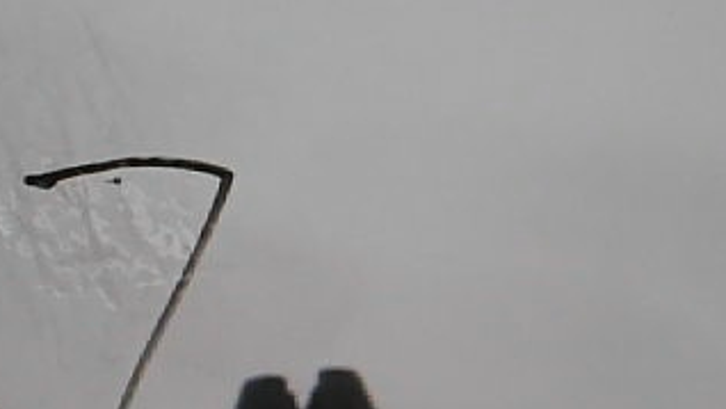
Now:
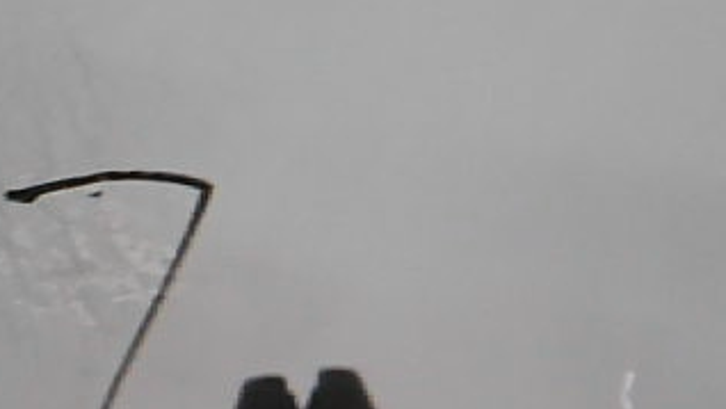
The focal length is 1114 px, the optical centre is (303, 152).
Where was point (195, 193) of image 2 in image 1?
[215, 180]
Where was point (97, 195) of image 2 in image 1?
[116, 181]
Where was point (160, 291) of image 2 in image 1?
[182, 277]
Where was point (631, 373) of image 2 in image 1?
[652, 363]
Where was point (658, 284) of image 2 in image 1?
[680, 275]
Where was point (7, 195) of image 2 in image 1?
[26, 180]
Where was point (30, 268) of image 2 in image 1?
[50, 253]
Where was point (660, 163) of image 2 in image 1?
[683, 153]
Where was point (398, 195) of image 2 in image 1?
[418, 183]
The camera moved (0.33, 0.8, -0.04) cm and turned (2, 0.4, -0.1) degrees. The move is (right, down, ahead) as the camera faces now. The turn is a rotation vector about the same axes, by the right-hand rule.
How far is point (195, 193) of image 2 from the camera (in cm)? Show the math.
Match in image 1: (215, 180)
Lens distortion: small
Corrected for the turn = (215, 180) rotated by (-2, -0.4, 0.1) degrees = (207, 219)
Shift in y = 219 - 193 = 26 px
Pixels from centre = 219 - 152 = 67 px
Depth = (focal length * move down - pixels from centre * move ahead) / shift = (1114 * 0.8 - 67 * (-0.04)) / 26 = (891.2 - (-2.68)) / 26 = 893.88 / 26 = 34.4 cm
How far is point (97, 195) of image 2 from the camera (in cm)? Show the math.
Match in image 1: (116, 181)
Lens distortion: small
Corrected for the turn = (116, 181) rotated by (-2, -0.4, 0.1) degrees = (108, 220)
Shift in y = 220 - 195 = 25 px
Pixels from centre = 220 - 152 = 68 px
Depth = (focal length * move down - pixels from centre * move ahead) / shift = (1114 * 0.8 - 68 * (-0.04)) / 25 = (891.2 - (-2.72)) / 25 = 893.92 / 25 = 35.8 cm
